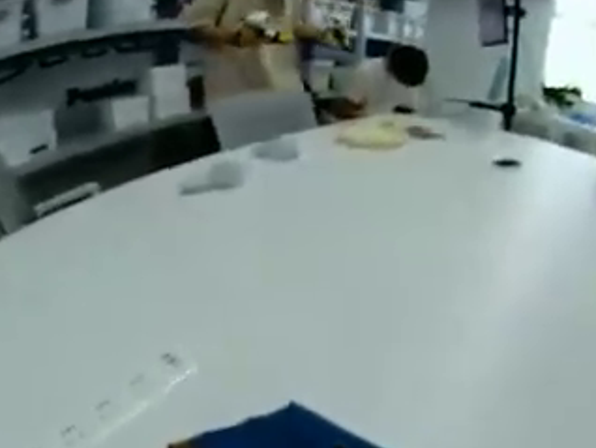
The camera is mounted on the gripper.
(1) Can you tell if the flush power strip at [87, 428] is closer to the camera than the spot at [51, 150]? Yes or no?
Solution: yes
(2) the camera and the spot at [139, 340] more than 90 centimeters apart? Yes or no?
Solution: no
